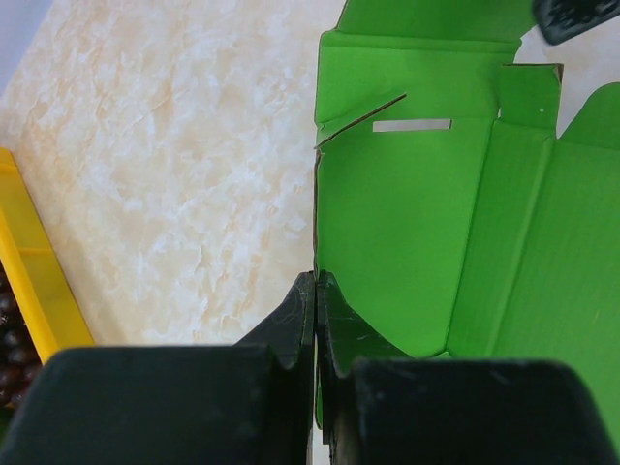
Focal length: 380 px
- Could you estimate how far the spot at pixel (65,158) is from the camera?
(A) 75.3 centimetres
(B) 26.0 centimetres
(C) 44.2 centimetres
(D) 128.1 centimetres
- C
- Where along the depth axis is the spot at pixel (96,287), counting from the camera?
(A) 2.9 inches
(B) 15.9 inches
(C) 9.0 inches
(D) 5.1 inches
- B
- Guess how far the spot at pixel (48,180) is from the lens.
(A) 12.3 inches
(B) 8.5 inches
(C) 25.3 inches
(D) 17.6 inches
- D
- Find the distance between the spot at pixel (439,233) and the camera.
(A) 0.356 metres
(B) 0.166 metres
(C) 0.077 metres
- B
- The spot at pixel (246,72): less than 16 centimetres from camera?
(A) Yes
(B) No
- B
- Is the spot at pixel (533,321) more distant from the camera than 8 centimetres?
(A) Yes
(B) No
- A
